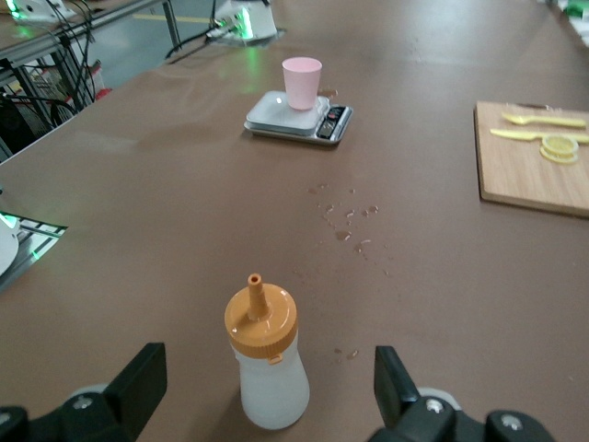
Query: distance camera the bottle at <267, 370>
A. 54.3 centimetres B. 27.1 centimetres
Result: B.
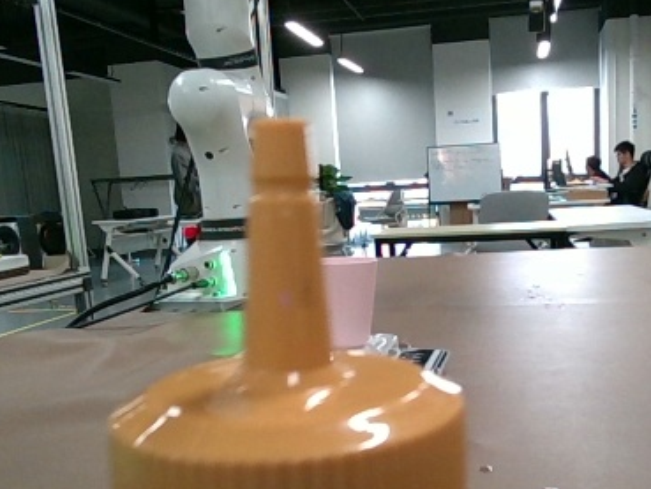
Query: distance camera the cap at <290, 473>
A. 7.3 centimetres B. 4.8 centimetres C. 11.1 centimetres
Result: A.
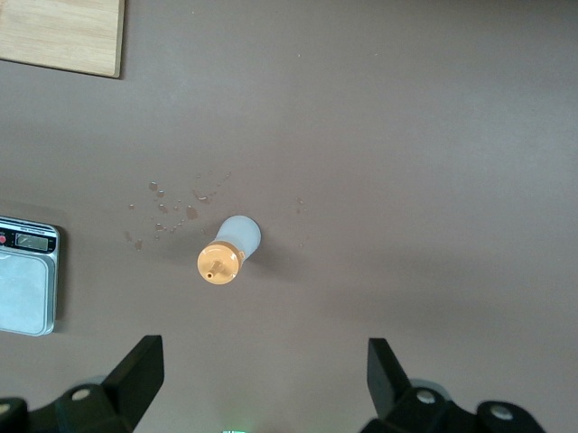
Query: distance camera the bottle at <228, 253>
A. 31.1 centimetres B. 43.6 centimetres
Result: B.
